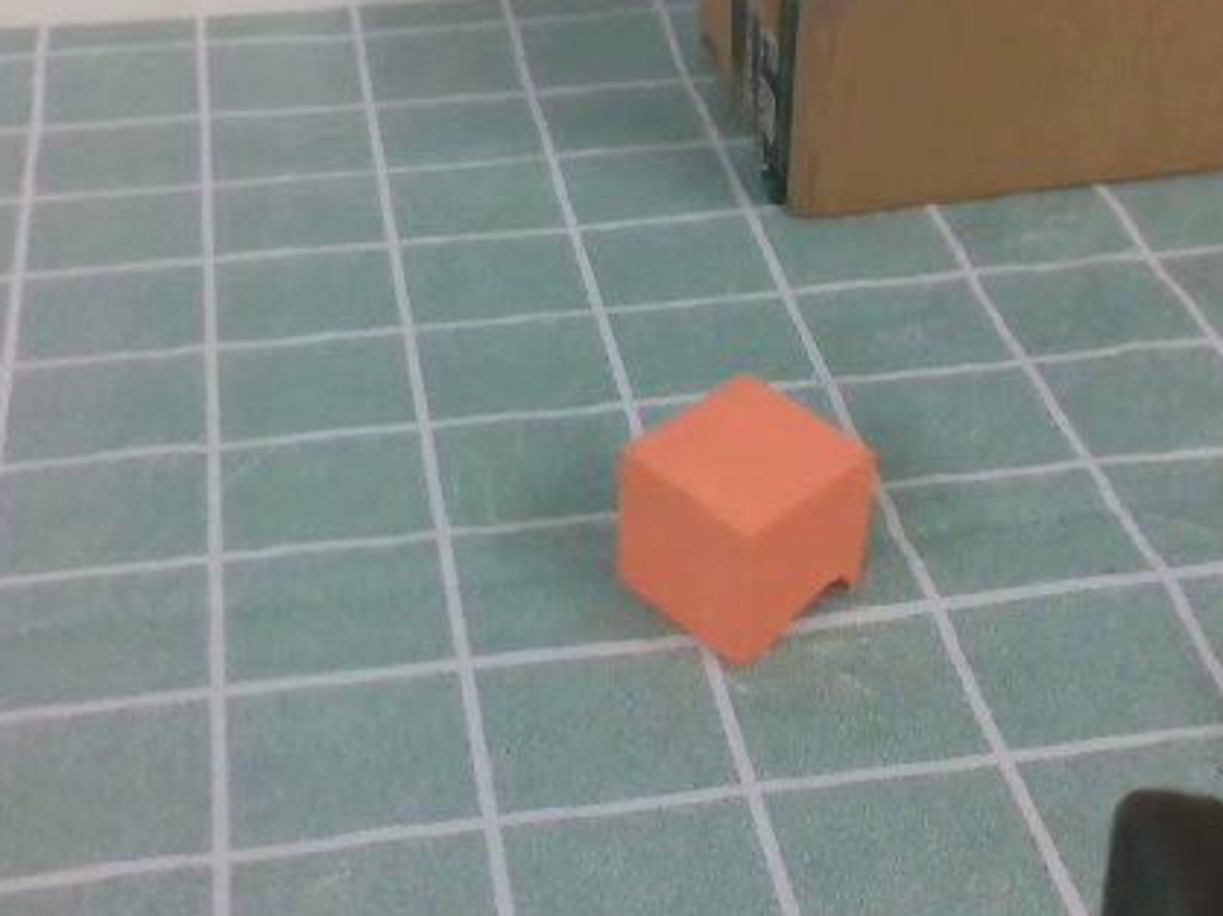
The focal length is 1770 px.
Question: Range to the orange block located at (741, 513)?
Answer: 13.0 in.

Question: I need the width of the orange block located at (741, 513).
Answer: My estimate is 2.0 in.

